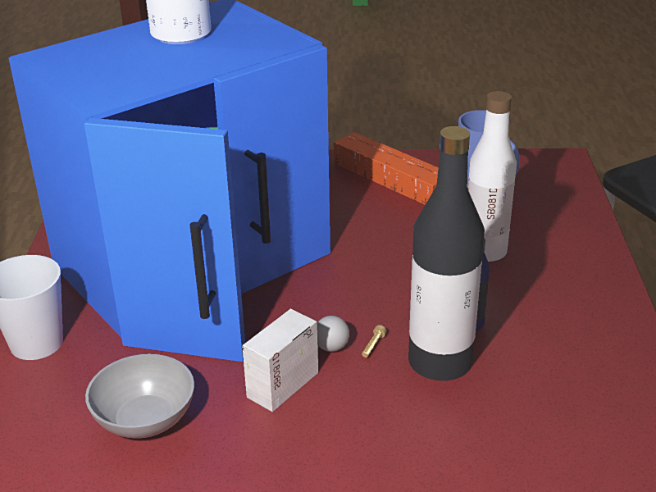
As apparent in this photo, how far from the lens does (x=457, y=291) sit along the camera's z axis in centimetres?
104.4

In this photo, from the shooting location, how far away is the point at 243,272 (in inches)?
48.83

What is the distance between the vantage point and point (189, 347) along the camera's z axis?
115.0 cm

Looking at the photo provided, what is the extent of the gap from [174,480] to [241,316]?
0.686 ft

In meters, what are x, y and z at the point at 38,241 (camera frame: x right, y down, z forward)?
(-0.411, -0.006, 1.369)

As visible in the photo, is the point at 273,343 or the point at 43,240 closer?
the point at 273,343

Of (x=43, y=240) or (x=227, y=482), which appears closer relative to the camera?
(x=227, y=482)

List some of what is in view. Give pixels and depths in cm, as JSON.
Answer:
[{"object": "box", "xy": [280, 359], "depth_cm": 105.3}, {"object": "cup", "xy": [34, 313], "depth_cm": 111.2}]

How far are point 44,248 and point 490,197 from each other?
0.62 metres

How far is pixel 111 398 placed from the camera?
1080 mm

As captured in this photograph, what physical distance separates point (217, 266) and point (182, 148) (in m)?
0.15

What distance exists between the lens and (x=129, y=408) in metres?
1.08

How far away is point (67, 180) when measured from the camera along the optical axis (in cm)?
113.6

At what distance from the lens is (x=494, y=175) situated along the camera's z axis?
4.055ft

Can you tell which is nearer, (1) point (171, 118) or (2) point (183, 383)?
(2) point (183, 383)

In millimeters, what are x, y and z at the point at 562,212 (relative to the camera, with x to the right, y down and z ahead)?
(341, -48, 1410)

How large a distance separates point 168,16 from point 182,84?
118 mm

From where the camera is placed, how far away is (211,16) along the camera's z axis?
49.13 inches
